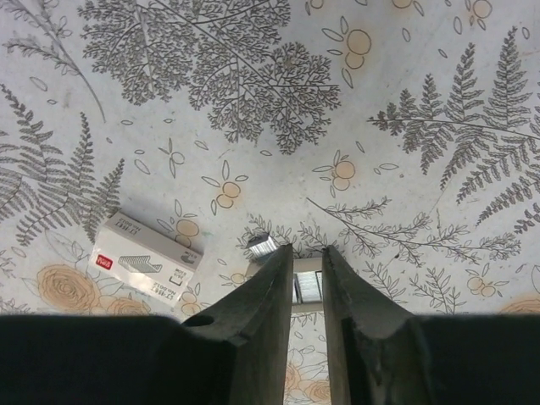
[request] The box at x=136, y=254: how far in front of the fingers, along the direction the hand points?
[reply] 0.026 m
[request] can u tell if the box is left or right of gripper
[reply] left
